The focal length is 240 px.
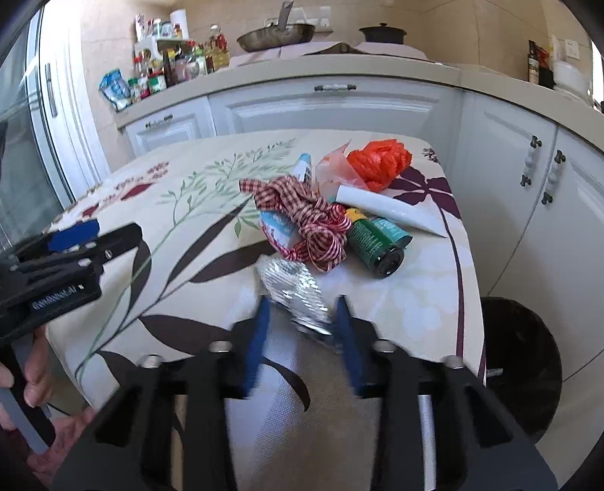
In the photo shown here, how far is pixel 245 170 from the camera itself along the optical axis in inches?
12.01

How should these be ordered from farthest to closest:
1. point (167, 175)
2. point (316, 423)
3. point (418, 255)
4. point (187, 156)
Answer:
point (187, 156) > point (167, 175) > point (418, 255) > point (316, 423)

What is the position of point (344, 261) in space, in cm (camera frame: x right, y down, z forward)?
(2.9, 1.1, 15.8)

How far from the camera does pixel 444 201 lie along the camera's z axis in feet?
0.667

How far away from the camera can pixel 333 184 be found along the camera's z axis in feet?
0.578

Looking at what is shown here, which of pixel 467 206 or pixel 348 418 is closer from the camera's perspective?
pixel 348 418

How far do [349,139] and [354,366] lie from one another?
0.383 metres

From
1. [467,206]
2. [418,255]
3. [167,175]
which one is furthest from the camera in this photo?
[467,206]

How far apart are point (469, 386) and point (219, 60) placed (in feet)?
3.807

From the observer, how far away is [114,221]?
0.253 m

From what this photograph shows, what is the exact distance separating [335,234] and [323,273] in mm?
28

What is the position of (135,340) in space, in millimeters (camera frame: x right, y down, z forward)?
(-112, 64, 120)

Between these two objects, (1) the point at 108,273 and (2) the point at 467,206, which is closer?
(1) the point at 108,273

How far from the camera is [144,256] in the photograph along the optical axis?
186 millimetres

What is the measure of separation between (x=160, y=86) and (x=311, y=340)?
936 millimetres

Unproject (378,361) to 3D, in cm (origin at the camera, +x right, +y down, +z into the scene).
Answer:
(2.6, 4.0, 7.1)

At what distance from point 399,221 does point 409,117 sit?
0.622 metres

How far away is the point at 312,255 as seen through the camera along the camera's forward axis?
0.145 meters

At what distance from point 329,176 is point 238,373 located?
15.4cm

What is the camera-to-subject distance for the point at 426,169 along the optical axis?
0.262m

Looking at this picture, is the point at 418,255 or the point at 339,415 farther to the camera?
the point at 418,255

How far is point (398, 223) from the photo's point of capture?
0.179 meters

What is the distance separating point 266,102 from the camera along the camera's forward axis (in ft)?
2.000
